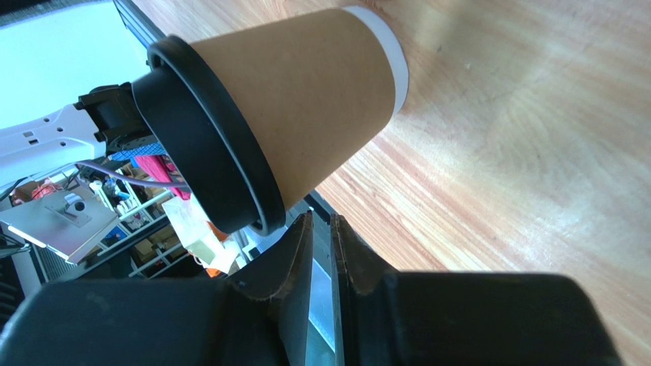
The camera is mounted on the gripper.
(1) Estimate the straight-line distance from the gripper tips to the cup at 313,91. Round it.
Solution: Approx. 6 centimetres.
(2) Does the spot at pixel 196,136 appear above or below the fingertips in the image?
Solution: Above.
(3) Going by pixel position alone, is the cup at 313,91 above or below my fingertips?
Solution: Above.
